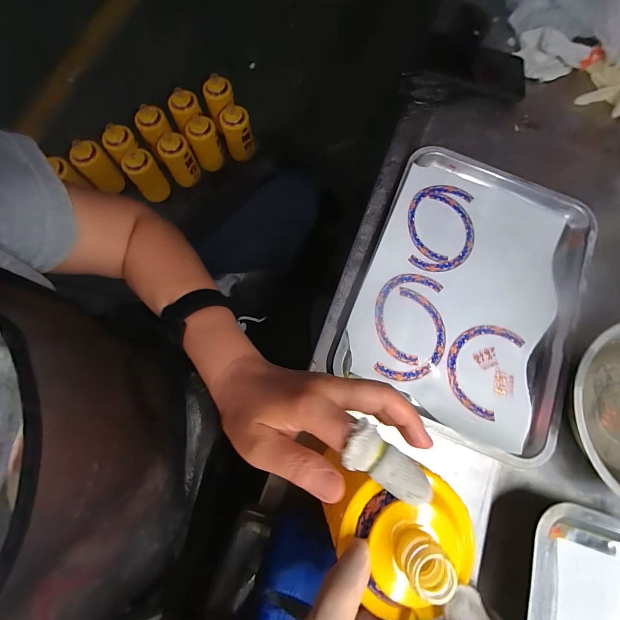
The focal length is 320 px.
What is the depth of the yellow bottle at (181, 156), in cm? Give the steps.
Opposite edges: (163, 134), (196, 184)
Physical size ≈ 20.0 cm
Apparent size = √((196 − 163)² + (184 − 134)²) = 60 px
Depth = focal length × physical size ÷ apparent size = 320 × 20.0 ÷ 60 = 106.7 cm
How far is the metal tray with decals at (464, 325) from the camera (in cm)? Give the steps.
Opposite edges: (534, 183), (437, 428)
Physical size ≈ 33.2 cm
Apparent size = √((534 − 437)² + (428 − 183)²) = 264 px
Depth = focal length × physical size ÷ apparent size = 320 × 33.2 ÷ 264 = 40.2 cm
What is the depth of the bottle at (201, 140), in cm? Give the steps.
Opposite edges: (193, 116), (219, 169)
Physical size ≈ 19.4 cm
Apparent size = √((219 − 193)² + (169 − 116)²) = 59 px
Depth = focal length × physical size ÷ apparent size = 320 × 19.4 ÷ 59 = 105.2 cm
